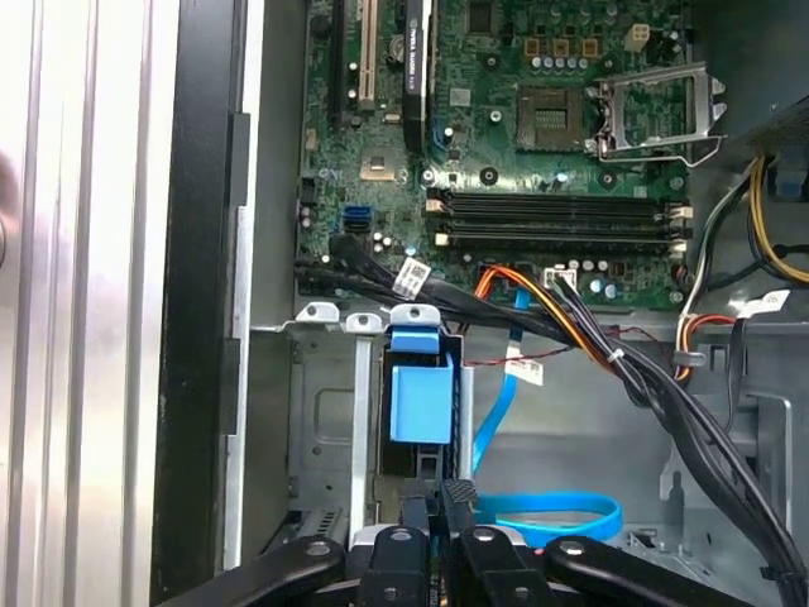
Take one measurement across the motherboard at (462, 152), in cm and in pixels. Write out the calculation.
True size ~ 22.5 cm
Endpoints: (302, 150), (665, 155)
Apparent size = sqrt((665 - 302)**2 + (155 - 150)**2) = 363 px
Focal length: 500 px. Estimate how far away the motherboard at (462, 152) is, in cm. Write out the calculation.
Distance from the camera = focal length * true size / apparent size = 500 * 22.5 / 363 = 31.0 cm
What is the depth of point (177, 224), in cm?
16.2
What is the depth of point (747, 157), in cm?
30.2
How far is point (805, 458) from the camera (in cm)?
20.7
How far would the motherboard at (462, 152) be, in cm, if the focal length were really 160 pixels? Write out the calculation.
Distance from the camera = focal length * true size / apparent size = 160 * 22.5 / 363 = 9.9 cm
